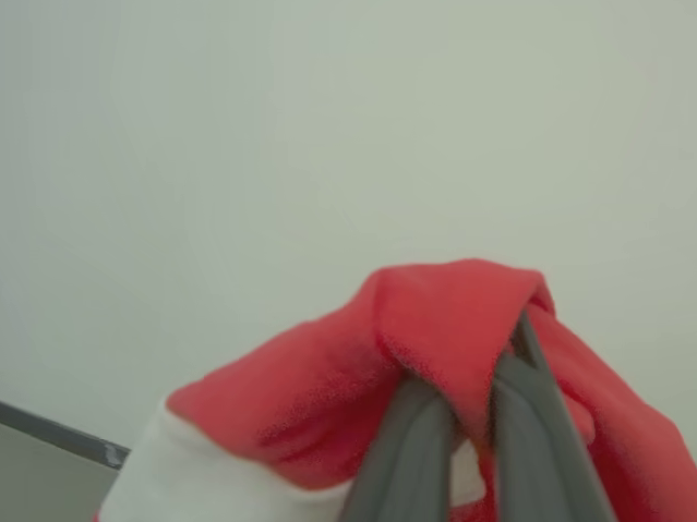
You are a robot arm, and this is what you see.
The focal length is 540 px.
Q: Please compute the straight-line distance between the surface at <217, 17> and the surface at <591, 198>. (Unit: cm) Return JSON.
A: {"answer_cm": 42.0}
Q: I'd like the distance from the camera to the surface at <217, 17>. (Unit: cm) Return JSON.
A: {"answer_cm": 58.4}
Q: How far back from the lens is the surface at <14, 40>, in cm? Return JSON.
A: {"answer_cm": 73.2}
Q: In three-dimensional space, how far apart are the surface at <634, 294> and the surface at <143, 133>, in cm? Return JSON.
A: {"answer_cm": 59.1}
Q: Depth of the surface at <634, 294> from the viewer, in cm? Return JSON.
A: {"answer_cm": 46.1}
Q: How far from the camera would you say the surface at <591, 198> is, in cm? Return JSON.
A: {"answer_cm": 45.6}
